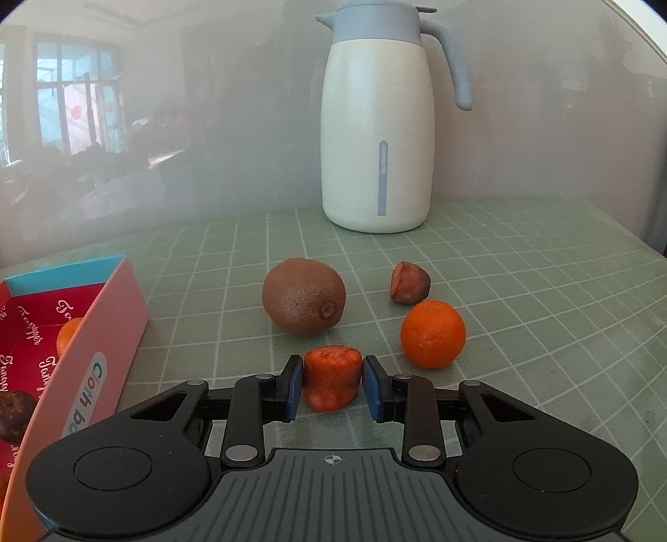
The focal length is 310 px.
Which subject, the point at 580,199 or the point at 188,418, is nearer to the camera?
the point at 188,418

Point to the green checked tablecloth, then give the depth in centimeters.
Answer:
[542, 292], 23.2 centimeters

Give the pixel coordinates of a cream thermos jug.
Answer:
[377, 121]

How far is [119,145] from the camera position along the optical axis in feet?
1.04

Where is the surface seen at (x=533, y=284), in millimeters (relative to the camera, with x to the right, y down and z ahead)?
(182, -4, 242)

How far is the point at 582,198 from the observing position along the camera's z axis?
1.584 ft

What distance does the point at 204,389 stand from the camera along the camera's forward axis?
3.56 inches

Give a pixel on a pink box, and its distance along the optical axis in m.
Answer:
(90, 359), 0.125 m

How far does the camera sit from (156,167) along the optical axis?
34.9 centimetres

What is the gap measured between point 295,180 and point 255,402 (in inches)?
14.21

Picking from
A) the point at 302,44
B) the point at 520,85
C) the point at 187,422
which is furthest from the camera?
the point at 520,85

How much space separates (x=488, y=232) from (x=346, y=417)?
0.28 metres

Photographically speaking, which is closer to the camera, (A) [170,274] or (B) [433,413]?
(B) [433,413]

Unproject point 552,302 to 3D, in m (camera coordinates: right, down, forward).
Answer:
(0.187, 0.013, 0.219)

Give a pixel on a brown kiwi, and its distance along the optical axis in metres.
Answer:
(303, 296), 0.177 metres

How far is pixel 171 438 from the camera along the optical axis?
0.06 meters

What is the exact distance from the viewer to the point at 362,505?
46 millimetres

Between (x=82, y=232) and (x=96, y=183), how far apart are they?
8.8 cm

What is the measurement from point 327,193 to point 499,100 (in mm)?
325

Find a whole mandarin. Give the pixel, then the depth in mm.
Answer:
(432, 334), 160 mm

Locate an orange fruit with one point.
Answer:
[69, 336]

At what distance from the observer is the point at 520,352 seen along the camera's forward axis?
0.583ft

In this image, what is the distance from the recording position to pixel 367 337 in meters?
0.20
